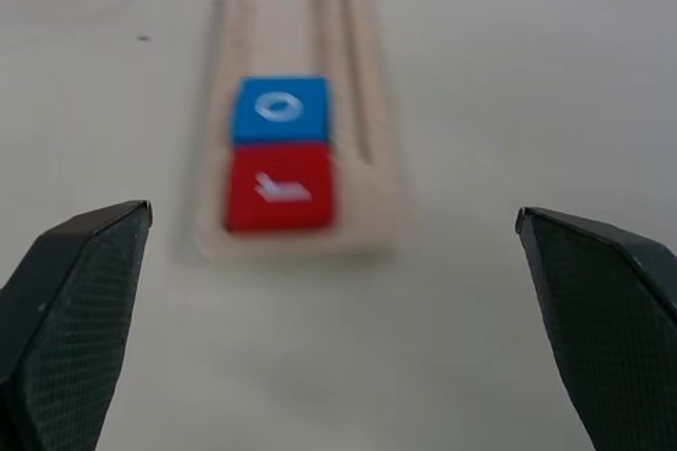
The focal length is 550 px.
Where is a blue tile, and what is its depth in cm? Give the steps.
Position in the image: (278, 110)
Edges: (235, 111), (328, 111)
Span in pixels = 328 − 235 = 93 px
Actual span ≈ 3.1 cm
Distance from the camera = focal length × actual span / span in pixels = 550 × 3.1 / 93 = 18.3 cm
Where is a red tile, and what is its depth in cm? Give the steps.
Position in the image: (280, 181)
Edges: (230, 189), (332, 185)
Span in pixels = √((332 − 230)² + (189 − 185)²) = 102 px
Actual span ≈ 3.0 cm
Distance from the camera = focal length × actual span / span in pixels = 550 × 3.0 / 102 = 16.2 cm
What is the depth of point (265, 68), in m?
0.214
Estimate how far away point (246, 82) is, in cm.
19.5
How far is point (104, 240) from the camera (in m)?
0.078
